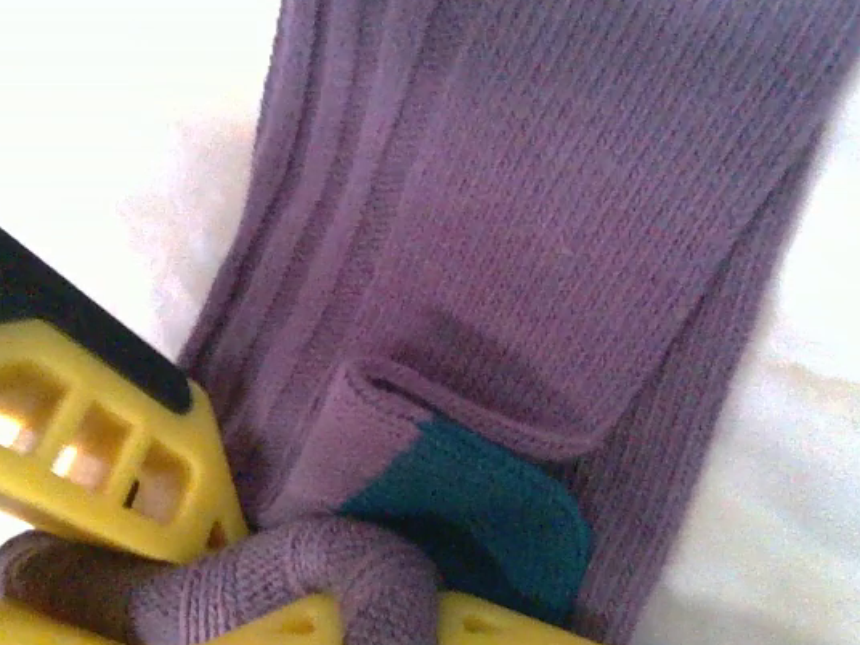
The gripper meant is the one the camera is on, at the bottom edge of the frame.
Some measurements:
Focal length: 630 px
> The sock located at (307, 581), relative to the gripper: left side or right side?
left
